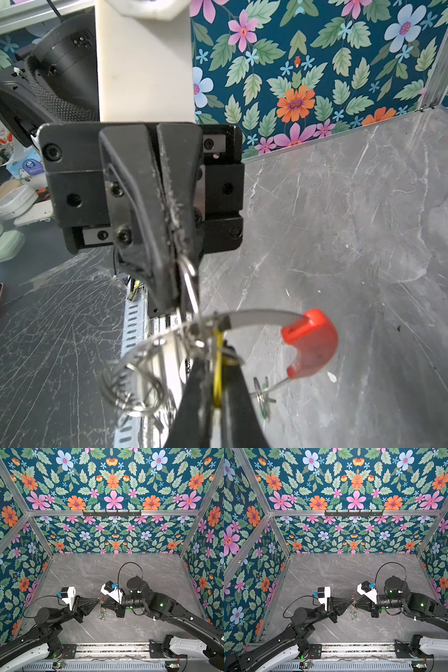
**Measure the gap from the fingertips to the yellow tag seen at (218, 369). Give it in cm.**
Approximately 2.0 centimeters.

